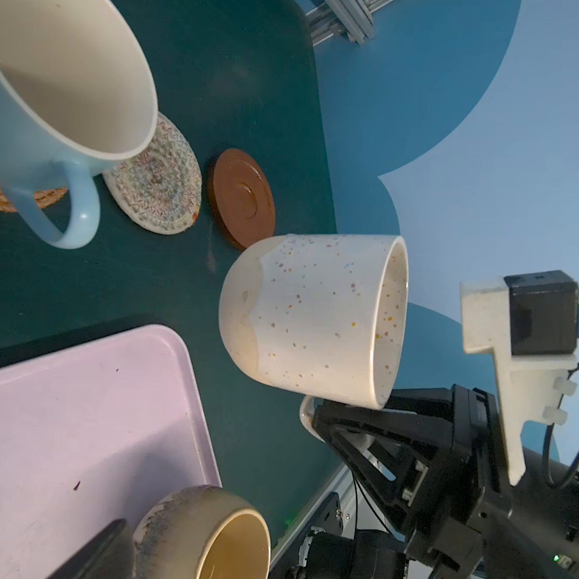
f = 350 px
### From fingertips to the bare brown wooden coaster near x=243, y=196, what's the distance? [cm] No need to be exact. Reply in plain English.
The gap between the jaw tips and the bare brown wooden coaster near x=243, y=196 is about 37 cm.

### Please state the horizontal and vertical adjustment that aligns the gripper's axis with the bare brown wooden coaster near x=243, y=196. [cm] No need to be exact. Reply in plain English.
In the gripper's frame, pointing the fingers straight at the bare brown wooden coaster near x=243, y=196 calls for a shift of 7 cm to the left and 4 cm up.

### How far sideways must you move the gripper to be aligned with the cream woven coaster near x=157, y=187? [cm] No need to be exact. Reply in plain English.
Seen from the wrist camera, the cream woven coaster near x=157, y=187 is offset from the fingertips by 13 cm to the left.

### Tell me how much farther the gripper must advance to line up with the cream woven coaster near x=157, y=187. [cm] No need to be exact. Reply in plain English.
The axial distance from the jaws to the cream woven coaster near x=157, y=187 is 27 cm.

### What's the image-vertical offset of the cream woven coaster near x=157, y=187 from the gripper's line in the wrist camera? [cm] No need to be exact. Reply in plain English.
In the wrist camera image, the vertical offset of the cream woven coaster near x=157, y=187 from the gripper's pointing line is 6 cm up.

